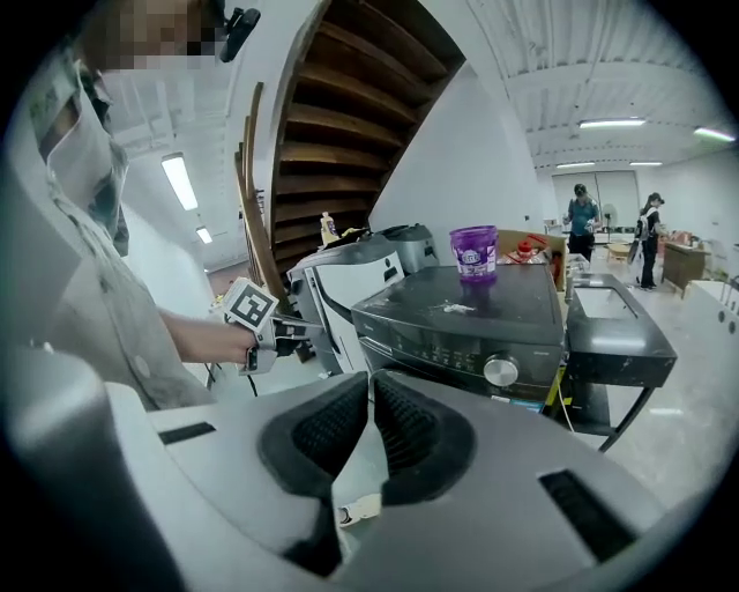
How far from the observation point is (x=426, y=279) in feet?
2.475

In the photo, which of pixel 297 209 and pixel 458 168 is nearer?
pixel 458 168

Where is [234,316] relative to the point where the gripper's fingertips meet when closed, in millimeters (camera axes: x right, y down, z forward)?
(-207, -17, 124)

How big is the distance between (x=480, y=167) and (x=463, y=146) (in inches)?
9.95

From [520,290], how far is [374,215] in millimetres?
2037

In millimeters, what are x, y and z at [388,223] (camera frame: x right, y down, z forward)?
(207, -855, 2052)

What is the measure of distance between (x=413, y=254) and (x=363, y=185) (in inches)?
41.66

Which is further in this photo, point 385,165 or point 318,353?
point 385,165

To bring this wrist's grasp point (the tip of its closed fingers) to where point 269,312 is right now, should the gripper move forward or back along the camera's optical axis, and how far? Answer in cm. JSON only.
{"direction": "forward", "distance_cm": 15.6}

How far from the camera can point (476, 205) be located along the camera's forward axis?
4.392ft

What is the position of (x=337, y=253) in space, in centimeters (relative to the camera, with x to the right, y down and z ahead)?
(-17.9, -20.6, 89.1)

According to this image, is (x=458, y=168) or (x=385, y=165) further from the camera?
(x=385, y=165)

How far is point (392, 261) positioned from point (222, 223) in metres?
4.089

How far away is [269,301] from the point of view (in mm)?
266

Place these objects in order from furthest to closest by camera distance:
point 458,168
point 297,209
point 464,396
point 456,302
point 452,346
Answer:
1. point 297,209
2. point 458,168
3. point 456,302
4. point 452,346
5. point 464,396

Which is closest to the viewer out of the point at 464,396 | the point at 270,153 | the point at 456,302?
the point at 464,396

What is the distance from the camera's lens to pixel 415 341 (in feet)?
1.384

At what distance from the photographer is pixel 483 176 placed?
3.933 feet

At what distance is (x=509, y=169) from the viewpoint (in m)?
1.044

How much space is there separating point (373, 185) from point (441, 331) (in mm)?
2045

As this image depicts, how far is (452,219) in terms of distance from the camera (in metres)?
1.529

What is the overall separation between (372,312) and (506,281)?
0.464 meters

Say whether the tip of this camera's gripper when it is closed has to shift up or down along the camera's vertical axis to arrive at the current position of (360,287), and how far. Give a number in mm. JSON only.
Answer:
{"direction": "up", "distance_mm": 83}

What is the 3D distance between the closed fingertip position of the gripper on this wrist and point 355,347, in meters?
0.925

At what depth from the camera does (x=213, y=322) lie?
0.764 feet

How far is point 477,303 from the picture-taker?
422 mm

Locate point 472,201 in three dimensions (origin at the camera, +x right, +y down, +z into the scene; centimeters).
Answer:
(91.9, -83.1, 134.7)
